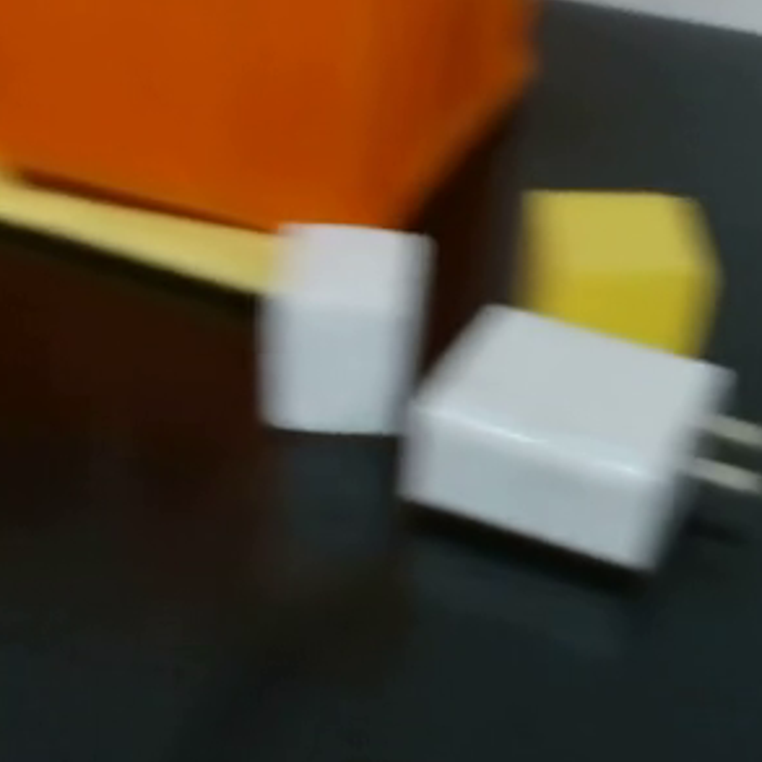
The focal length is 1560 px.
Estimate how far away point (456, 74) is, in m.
0.43
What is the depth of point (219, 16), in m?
0.35
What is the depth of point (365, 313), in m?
0.34
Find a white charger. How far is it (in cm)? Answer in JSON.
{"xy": [565, 435], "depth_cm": 31.4}
